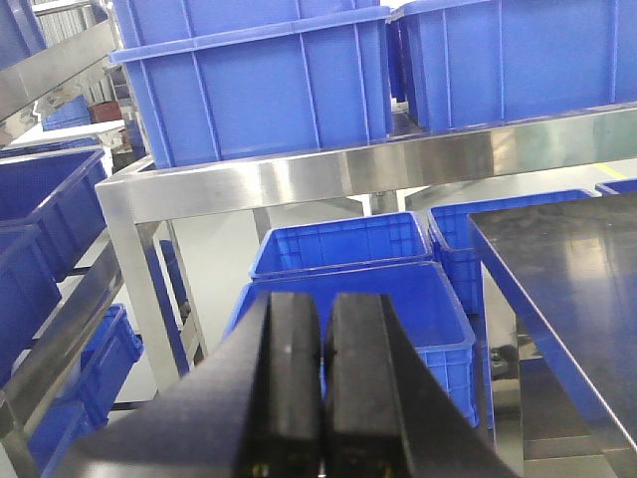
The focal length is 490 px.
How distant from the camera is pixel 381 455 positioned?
0.07 meters

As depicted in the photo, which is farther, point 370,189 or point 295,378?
point 370,189

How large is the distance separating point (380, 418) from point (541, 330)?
1.175ft

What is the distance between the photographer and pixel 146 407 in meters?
0.07

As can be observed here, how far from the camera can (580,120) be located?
1.835 ft

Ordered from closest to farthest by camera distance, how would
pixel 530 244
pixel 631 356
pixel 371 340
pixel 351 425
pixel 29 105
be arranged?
pixel 351 425 < pixel 371 340 < pixel 631 356 < pixel 530 244 < pixel 29 105

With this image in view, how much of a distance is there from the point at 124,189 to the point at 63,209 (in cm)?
51.8

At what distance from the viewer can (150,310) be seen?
2.199 feet

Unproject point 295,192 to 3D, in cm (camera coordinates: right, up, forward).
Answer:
(-1.5, 2.9, 60.8)

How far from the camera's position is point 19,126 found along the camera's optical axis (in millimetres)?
848

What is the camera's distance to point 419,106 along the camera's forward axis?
0.67 m

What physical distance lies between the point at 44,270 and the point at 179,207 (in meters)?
0.50

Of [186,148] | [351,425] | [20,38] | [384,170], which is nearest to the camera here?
[351,425]

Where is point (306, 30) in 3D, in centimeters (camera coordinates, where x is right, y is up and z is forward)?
(-0.2, 21.9, 58.2)

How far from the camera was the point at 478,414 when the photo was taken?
81.1 centimetres

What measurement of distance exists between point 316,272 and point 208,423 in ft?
3.40

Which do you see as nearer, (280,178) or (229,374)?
(229,374)

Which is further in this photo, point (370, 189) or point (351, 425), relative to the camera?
point (370, 189)

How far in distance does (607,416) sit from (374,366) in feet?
0.90

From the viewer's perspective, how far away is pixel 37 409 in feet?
2.61

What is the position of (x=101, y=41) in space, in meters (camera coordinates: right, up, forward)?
(-0.464, 0.392, 1.112)

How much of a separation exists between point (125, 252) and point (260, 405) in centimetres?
60.9

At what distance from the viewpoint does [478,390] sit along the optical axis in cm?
80.1
